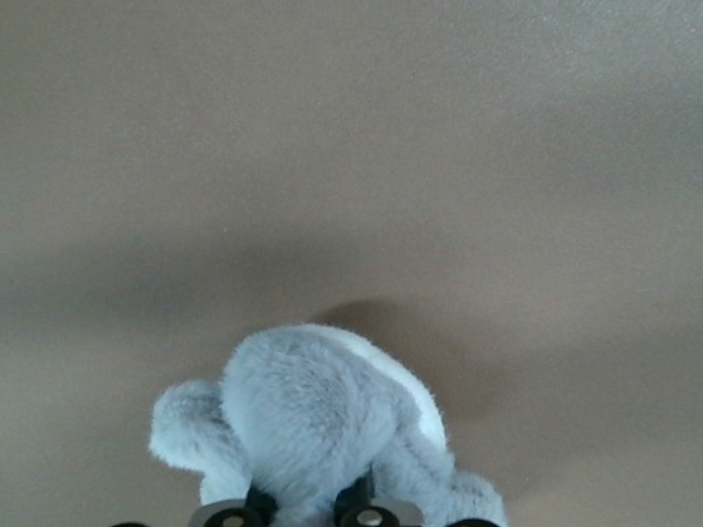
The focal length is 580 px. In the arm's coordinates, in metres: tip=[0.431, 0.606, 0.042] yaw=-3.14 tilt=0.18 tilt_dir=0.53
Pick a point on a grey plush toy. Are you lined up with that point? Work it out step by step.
Grey plush toy: at (314, 418)
Spot straight below the gripper: (339, 409)
Gap right in the image: about 0.007 m, after correcting for the viewing angle (in raw pixels, the point is left of the landing spot)
Gap up in the image: about 0.033 m
Image right, in the arm's axes = (cos(yaw), sin(yaw)) = (cos(-3.14), sin(-3.14)) = (-1.000, -0.002)
Image up, in the arm's axes = (-sin(yaw), cos(yaw)) = (0.002, -1.000)
Move = gap right * image right + gap up * image up = 0.007 * (-1.000, -0.002) + 0.033 * (0.002, -1.000) = (-0.007, -0.033) m
New position = tip + move = (0.431, 0.606) + (-0.007, -0.033) = (0.424, 0.573) m
Length of the move = sqrt((-0.007)^2 + (-0.033)^2) = 0.034 m
Lined up (within 0.02 m)? 0.034 >= 0.02, so no
